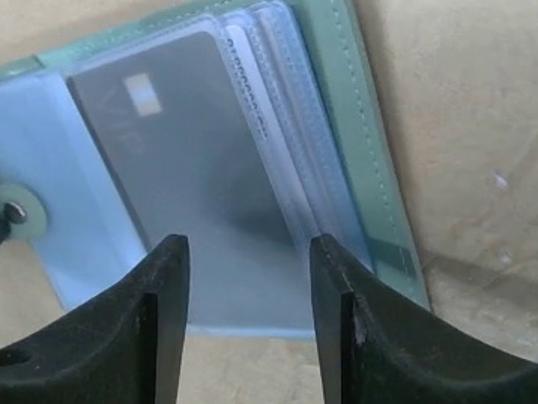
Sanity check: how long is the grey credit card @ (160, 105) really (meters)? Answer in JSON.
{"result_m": 0.092}
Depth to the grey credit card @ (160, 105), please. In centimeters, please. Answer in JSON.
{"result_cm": 16.4}
